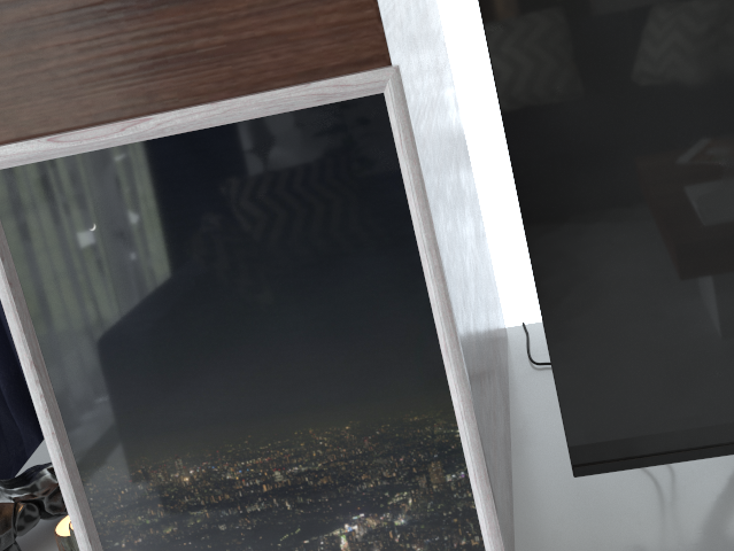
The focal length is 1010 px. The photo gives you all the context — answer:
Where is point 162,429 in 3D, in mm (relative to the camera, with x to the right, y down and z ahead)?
(-236, 177, 1216)

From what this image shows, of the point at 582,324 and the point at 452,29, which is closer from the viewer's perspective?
the point at 582,324

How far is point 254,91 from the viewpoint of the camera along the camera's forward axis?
3.51 feet

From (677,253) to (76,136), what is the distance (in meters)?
0.72

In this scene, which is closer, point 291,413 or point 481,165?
point 291,413

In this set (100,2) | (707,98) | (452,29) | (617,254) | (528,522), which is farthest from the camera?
(452,29)

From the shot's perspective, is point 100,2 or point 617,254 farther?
point 617,254

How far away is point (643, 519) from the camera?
1400 mm

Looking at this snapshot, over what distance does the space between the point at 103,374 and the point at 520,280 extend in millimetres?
1694

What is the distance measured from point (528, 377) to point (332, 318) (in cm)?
78

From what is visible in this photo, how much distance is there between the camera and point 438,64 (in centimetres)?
158

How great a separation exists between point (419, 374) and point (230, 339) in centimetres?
22

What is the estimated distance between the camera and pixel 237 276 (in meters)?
1.14

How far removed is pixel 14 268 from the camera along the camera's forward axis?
46.0 inches

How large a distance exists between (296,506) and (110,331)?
30 centimetres

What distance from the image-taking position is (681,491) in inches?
56.4

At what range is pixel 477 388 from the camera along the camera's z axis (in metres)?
1.30

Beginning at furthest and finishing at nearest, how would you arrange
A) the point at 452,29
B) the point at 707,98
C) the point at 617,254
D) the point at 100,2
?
the point at 452,29 → the point at 617,254 → the point at 707,98 → the point at 100,2

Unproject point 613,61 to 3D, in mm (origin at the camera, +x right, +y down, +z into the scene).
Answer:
(290, -250, 1161)

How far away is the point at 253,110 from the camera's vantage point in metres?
1.06

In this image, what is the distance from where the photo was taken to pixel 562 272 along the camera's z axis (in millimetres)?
1270

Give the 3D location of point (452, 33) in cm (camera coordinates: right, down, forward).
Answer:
(21, -61, 250)

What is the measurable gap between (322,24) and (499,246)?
174 centimetres
